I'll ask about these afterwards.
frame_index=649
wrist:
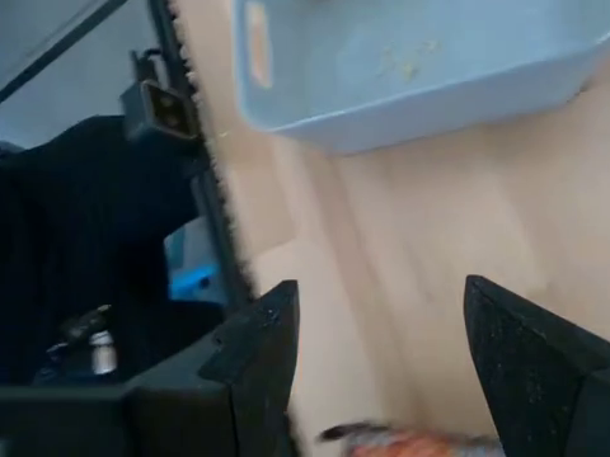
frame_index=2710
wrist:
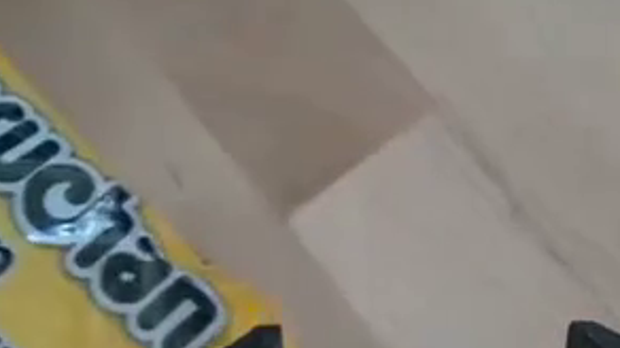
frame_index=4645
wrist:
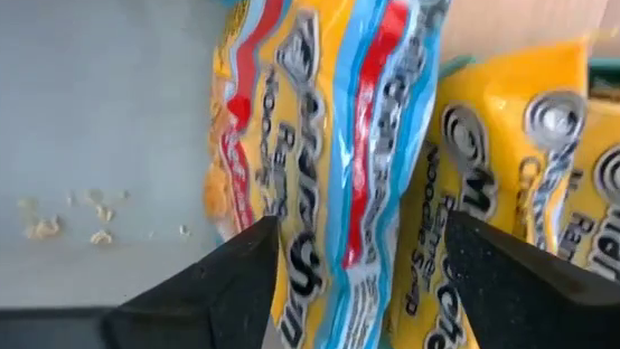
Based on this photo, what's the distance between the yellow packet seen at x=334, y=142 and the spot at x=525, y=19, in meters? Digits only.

0.169

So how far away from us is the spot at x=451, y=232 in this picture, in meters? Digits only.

0.096

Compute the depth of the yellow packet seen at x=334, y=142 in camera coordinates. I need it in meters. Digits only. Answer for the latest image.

0.086

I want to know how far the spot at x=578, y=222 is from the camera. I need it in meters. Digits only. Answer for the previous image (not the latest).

0.151

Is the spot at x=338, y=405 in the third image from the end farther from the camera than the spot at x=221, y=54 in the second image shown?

Yes

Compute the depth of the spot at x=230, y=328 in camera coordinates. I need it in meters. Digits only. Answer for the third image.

0.070

